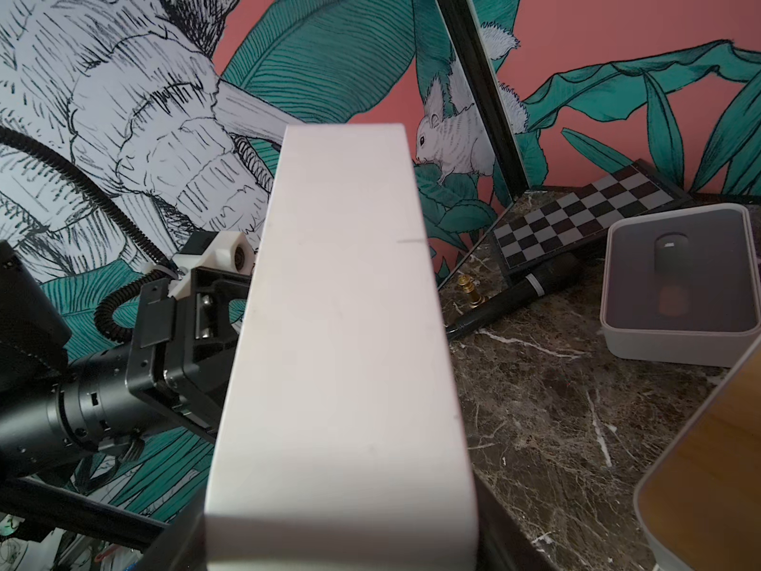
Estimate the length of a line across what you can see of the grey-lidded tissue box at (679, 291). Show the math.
Real span ≈ 19.0 cm
Endpoints: (668, 212), (689, 363)
Apparent span = sqrt((689 - 668)^2 + (363 - 212)^2) = 152 px
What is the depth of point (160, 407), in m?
0.17
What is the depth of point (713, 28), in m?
0.36
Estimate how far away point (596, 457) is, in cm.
36.5
